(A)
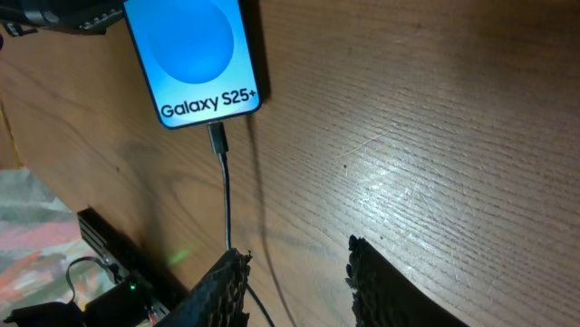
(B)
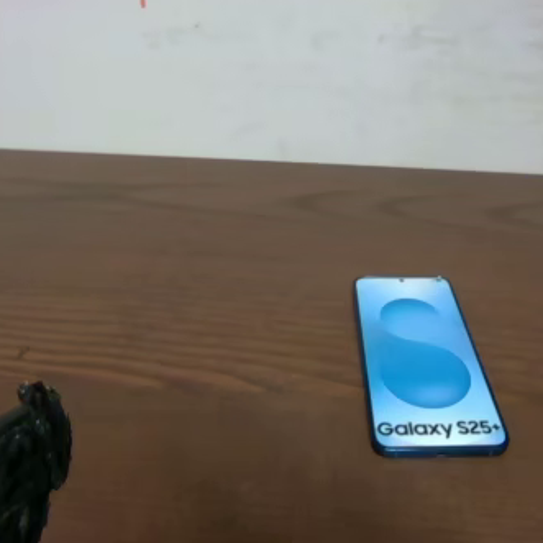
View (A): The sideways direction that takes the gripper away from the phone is right.
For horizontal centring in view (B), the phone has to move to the left.
